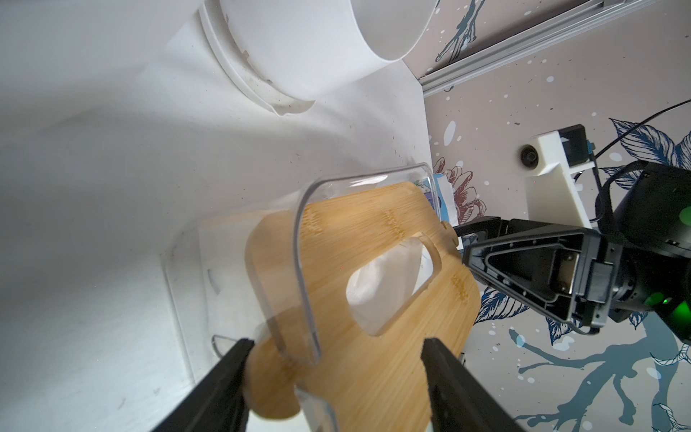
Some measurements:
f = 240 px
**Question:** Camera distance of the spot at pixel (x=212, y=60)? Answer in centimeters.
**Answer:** 17.1 centimeters

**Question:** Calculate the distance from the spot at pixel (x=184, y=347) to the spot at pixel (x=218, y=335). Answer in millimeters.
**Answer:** 18 millimeters

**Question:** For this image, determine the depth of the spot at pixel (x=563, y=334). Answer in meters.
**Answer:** 0.562 meters

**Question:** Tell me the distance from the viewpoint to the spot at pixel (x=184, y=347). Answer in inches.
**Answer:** 5.4 inches

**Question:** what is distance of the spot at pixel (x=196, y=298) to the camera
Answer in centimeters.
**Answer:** 14.5 centimeters

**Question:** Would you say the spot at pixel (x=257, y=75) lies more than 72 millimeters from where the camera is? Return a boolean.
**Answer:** true

